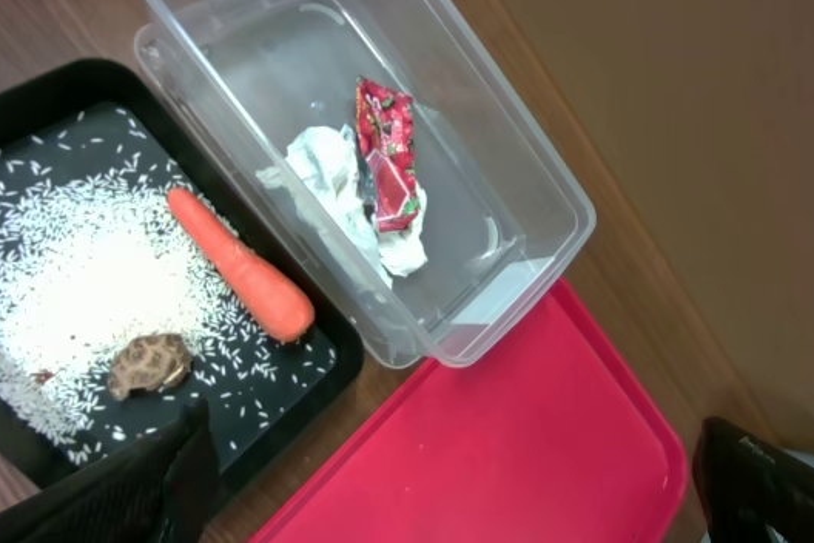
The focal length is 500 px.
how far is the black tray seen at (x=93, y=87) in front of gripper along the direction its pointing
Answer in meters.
0.285 m
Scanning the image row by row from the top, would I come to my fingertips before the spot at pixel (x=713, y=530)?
yes
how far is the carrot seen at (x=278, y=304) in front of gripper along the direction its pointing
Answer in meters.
0.226 m
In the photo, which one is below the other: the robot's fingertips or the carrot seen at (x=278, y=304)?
the robot's fingertips
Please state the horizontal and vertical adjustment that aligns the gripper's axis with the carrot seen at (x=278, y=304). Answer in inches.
left by 4.8 in / down by 4.0 in
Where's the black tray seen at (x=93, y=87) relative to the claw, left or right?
left
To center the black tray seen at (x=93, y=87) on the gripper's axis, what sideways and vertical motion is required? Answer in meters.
left by 0.247 m / up by 0.034 m
